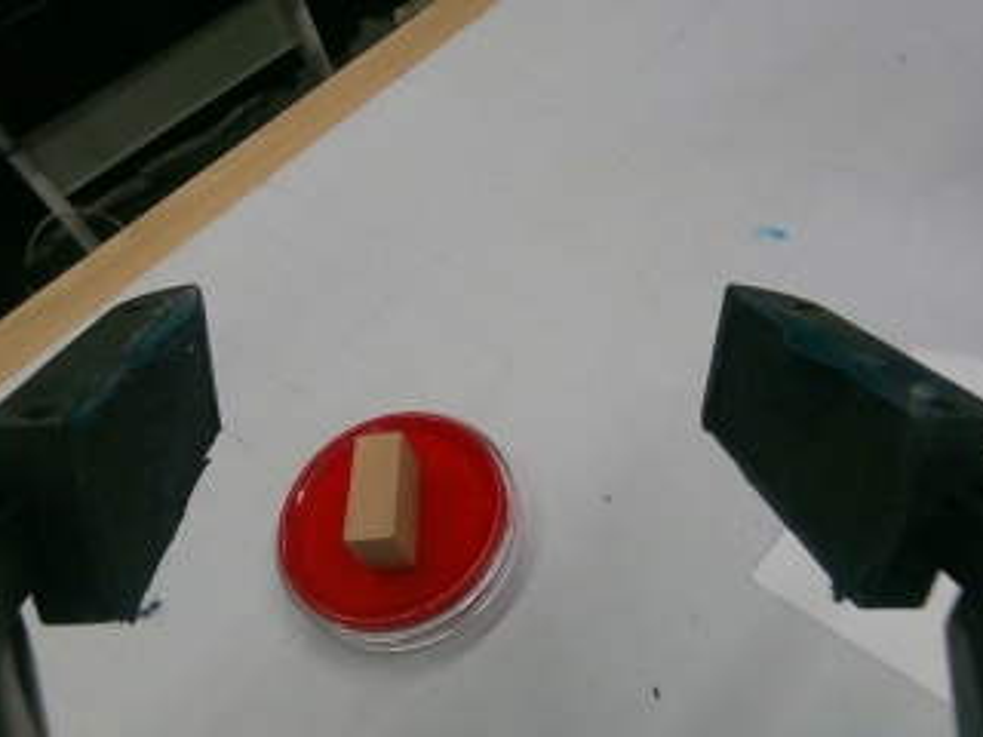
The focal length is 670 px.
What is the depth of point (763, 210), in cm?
27.0
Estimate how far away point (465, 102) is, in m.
0.392
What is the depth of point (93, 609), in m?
0.074
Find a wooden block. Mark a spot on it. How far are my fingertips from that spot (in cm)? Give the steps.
Where the fingertips would meet: pixel (456, 340), depth ≈ 10.8 cm
Wooden block: pixel (379, 502), depth ≈ 19.0 cm
Forward = object depth − fingertip depth = 19.0 − 10.8 = 8.2 cm
Right of the fingertips ≈ -1.8 cm
Down from the fingertips ≈ 4.2 cm
Distance = √(forward² + right² + down²) = √(8.2² + (-1.8)² + 4.2²) = 9.4 cm
